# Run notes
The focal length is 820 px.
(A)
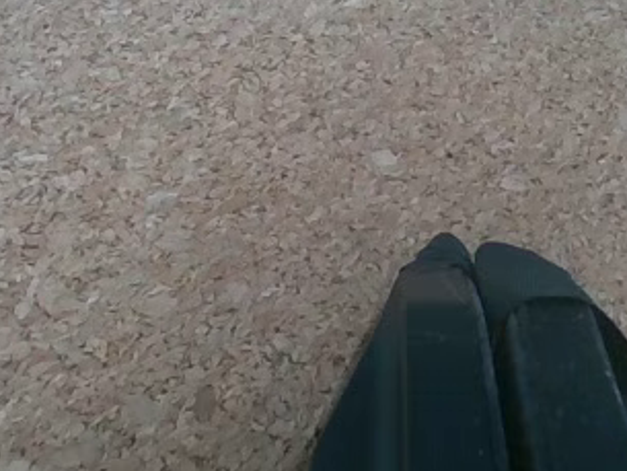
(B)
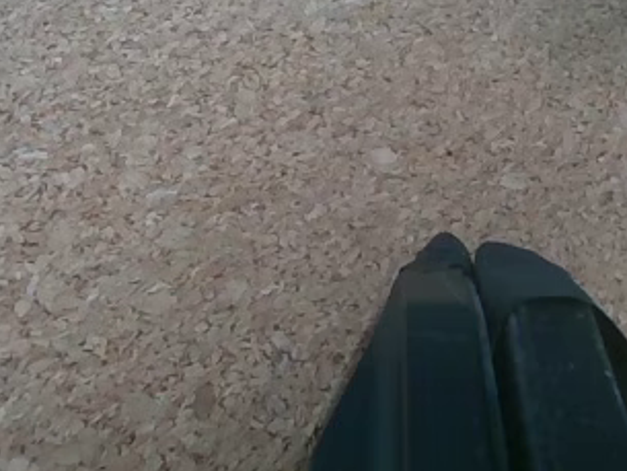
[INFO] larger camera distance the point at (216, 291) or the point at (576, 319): The point at (216, 291)
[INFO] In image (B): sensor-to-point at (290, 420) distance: 9.5 cm
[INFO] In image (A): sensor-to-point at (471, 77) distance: 12.7 cm
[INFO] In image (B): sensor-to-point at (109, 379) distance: 9.9 cm
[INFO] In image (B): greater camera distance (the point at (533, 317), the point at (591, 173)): The point at (591, 173)
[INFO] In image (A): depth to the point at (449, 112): 12.3 cm
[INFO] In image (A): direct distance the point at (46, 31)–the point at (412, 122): 6.0 cm
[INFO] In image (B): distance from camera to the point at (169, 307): 10.4 cm
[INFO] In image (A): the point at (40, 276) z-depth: 10.6 cm
